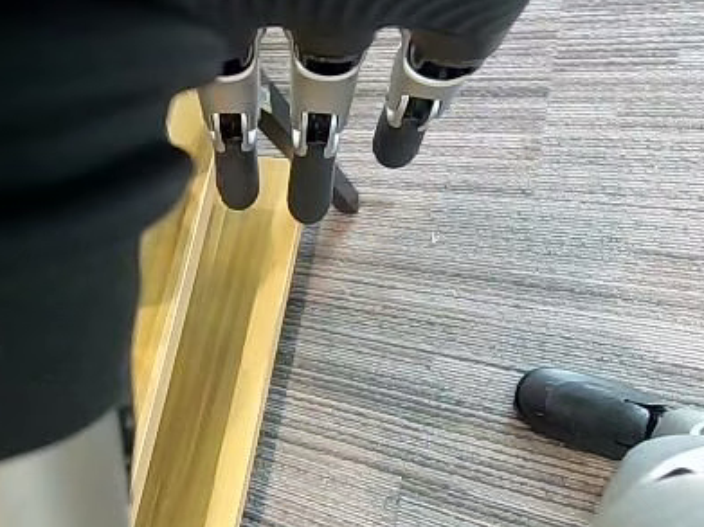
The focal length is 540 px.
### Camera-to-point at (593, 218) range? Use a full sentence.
The scene depth at the point at (593, 218) is 57.0 centimeters.

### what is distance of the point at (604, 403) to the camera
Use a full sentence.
From the viewpoint of this photo, the point at (604, 403) is 52.4 centimeters away.

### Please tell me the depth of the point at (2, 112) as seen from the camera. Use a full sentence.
The range from the camera to the point at (2, 112) is 3.9 centimeters.

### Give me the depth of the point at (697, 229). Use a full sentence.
From the lens, the point at (697, 229) is about 54.8 centimeters away.

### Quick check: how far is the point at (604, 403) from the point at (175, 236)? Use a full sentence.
In the real scene, the point at (604, 403) and the point at (175, 236) are separated by 40.2 centimeters, point to point.

